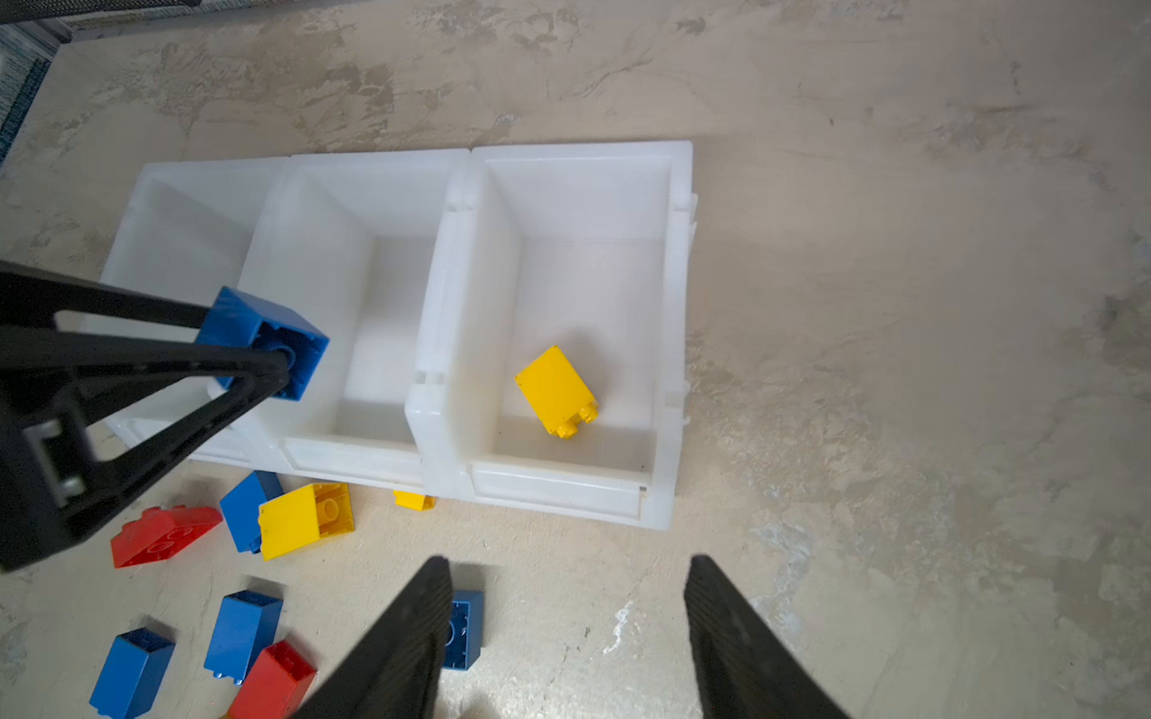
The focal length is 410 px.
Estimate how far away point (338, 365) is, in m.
0.294
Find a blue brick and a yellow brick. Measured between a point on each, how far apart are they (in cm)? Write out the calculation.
Blue brick: pixel (246, 622), depth ~ 25.3 cm
Yellow brick: pixel (553, 387), depth ~ 23.2 cm
Offset across the image ~ 23.8 cm
Depth offset = 25.3 - 23.2 = 2.1 cm
Total distance = sqrt(offset across the image**2 + depth offset**2) = sqrt(23.8**2 + 2.1**2) = 23.9 cm
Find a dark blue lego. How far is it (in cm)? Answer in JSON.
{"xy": [246, 320], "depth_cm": 17.0}
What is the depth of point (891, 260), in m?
0.248
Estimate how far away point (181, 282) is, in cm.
30.0
